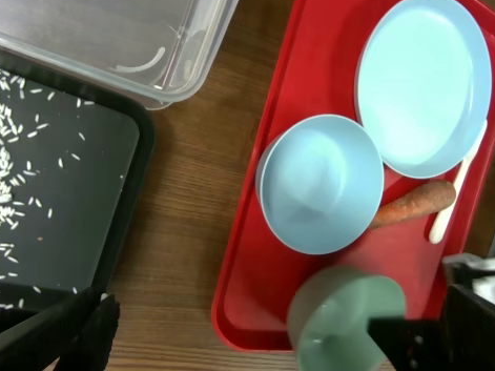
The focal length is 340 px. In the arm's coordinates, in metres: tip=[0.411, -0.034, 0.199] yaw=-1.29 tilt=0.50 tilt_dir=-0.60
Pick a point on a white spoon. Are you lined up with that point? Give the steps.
White spoon: at (438, 229)
Spot straight below the gripper: (180, 188)
Gap right in the image ≈ 0.294 m
Gap up in the image ≈ -0.065 m
Image right, in the arm's axes = (cos(yaw), sin(yaw)) = (cos(-1.29), sin(-1.29)) = (0.277, -0.961)
Image up, in the arm's axes = (-sin(yaw), cos(yaw)) = (0.961, 0.277)
Move = gap right × image right + gap up × image up = 0.294 × (0.277, -0.961) + (-0.065) × (0.961, 0.277) = (0.019, -0.301) m
Goal = tip + move = (0.411, -0.034) + (0.019, -0.301) = (0.430, -0.335) m
Distance to move = √(0.019² + (-0.301)²) = 0.302 m
Lined up (within 0.02 m)? 0.302 ≥ 0.02, so no
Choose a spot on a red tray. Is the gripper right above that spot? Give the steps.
Red tray: at (265, 271)
Spot straight below the gripper: (180, 188)
Gap right in the image ≈ 0.076 m
Gap up in the image ≈ -0.085 m
Image right, in the arm's axes = (cos(yaw), sin(yaw)) = (cos(-1.29), sin(-1.29)) = (0.277, -0.961)
Image up, in the arm's axes = (-sin(yaw), cos(yaw)) = (0.961, 0.277)
Move = gap right × image right + gap up × image up = 0.076 × (0.277, -0.961) + (-0.085) × (0.961, 0.277) = (-0.061, -0.097) m
Goal = tip + move = (0.411, -0.034) + (-0.061, -0.097) = (0.350, -0.131) m
Distance to move = √((-0.061)² + (-0.097)²) = 0.115 m
Lined up (within 0.02 m)? 0.115 ≥ 0.02, so no
